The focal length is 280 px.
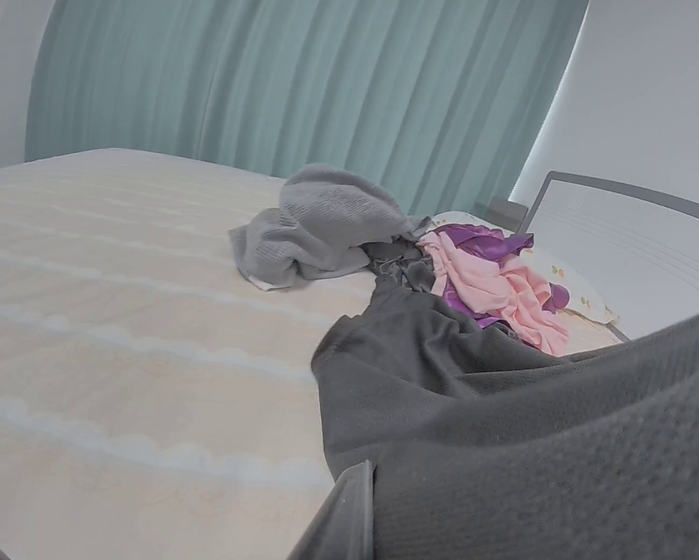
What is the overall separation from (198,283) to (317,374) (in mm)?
150

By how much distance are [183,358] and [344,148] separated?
1424 millimetres

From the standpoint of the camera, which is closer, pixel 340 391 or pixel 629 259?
pixel 340 391

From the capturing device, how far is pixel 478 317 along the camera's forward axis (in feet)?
1.11

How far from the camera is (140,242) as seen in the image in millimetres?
287

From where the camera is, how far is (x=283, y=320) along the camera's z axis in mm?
235

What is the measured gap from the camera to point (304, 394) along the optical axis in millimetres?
166

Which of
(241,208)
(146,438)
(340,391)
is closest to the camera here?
(146,438)

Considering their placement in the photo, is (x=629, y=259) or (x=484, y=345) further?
(x=629, y=259)

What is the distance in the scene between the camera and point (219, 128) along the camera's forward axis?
135.9cm

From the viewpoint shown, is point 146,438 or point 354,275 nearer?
point 146,438

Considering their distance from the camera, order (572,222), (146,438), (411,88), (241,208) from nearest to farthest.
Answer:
(146,438)
(241,208)
(572,222)
(411,88)

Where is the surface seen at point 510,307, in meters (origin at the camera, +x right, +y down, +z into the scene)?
(0.214, 0.031, 0.335)

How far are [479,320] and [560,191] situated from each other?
105.9 cm

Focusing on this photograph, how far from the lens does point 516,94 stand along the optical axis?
1.22m

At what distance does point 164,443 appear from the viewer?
109mm

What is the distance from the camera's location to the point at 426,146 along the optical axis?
1364 millimetres

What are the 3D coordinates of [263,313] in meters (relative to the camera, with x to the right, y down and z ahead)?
(-0.074, 0.027, 0.235)

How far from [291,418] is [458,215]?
3.473 ft

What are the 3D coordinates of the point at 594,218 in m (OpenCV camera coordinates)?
(0.844, -0.252, 0.766)

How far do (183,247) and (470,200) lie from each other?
5.083 ft

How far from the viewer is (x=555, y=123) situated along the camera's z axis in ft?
3.74

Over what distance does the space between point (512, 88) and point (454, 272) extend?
4.976 ft
